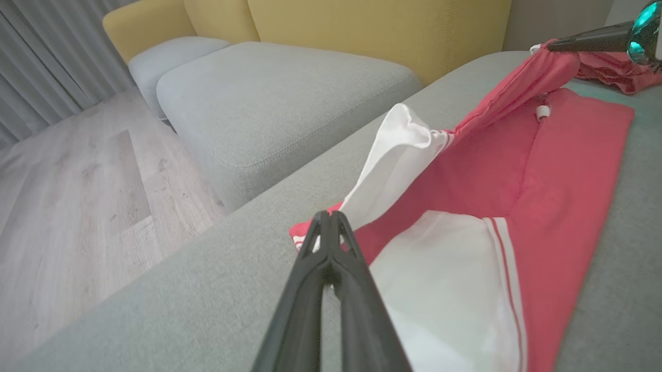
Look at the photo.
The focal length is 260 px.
Prompt: How much more remote from the camera is the garment near x=560, y=170 than the surface at x=574, y=307?
Response: 7 cm.

Prompt: How much more remote from the camera is the surface at x=73, y=179 than the surface at x=237, y=87?
Response: 66 cm.

Prompt: How much more remote from the camera is the surface at x=340, y=190 than the surface at x=197, y=339?
Response: 10 cm.

Prompt: Compute the depth of the surface at x=514, y=152 in camera coordinates.
Response: 29 cm.

Prompt: What's the range from the camera to the surface at x=527, y=61?
Response: 31 cm.

